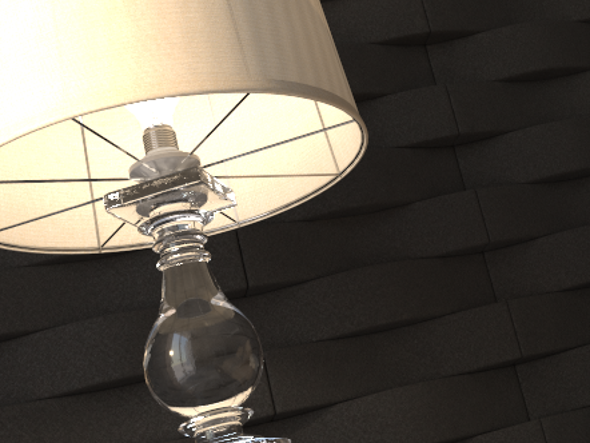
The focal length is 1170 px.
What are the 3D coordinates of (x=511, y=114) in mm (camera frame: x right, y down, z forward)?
(378, -190, 2055)

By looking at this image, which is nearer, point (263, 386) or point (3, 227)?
point (3, 227)

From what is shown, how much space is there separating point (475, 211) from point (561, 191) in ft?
0.60

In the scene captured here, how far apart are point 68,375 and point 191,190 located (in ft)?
1.82

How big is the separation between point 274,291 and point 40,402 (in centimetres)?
37

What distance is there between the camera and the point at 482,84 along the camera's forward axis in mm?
2054

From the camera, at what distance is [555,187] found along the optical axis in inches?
79.9

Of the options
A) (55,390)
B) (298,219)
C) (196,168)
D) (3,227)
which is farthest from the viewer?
(298,219)

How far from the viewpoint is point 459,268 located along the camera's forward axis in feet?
6.42

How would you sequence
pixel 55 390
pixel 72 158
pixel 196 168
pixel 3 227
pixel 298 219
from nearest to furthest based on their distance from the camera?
1. pixel 196 168
2. pixel 3 227
3. pixel 72 158
4. pixel 55 390
5. pixel 298 219

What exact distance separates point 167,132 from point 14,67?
0.72 ft

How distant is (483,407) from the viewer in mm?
1875

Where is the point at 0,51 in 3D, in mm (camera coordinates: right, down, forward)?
(-285, -170, 1254)

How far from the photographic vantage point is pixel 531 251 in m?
1.98

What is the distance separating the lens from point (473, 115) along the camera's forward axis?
202 cm

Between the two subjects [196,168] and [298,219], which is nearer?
[196,168]

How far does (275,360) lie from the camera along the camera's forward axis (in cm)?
183

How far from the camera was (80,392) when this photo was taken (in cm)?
182

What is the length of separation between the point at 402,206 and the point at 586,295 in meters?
0.35

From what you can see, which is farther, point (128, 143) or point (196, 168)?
point (128, 143)

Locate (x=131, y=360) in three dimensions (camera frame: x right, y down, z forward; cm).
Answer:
(-23, 20, 180)

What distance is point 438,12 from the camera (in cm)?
208

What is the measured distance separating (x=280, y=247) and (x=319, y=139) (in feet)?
1.28
